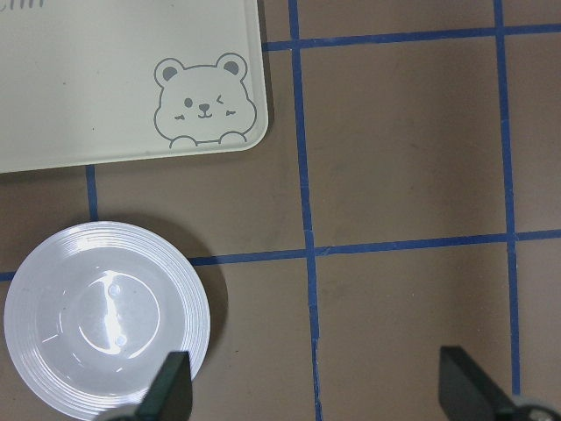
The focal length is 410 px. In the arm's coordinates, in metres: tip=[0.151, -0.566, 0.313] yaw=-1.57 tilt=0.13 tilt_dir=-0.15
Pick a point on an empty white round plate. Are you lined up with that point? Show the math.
Empty white round plate: at (105, 321)
Spot straight below the gripper: (288, 265)
Error right in the picture ≈ -0.212 m
Error up in the picture ≈ -0.060 m
Picture right, in the arm's axes = (cos(yaw), sin(yaw)) = (cos(-1.57), sin(-1.57)) = (0.001, -1.000)
Picture up, in the arm's axes = (-sin(yaw), cos(yaw)) = (1.000, 0.001)
Move = error right * picture right + error up * picture up = -0.212 * (0.001, -1.000) + (-0.060) * (1.000, 0.001) = (-0.060, 0.212) m
Target = tip + move = (0.151, -0.566) + (-0.060, 0.212) = (0.091, -0.354) m
Length of the move = sqrt((-0.060)^2 + 0.212^2) = 0.220 m
Lined up (within 0.02 m)? 0.220 >= 0.02, so no
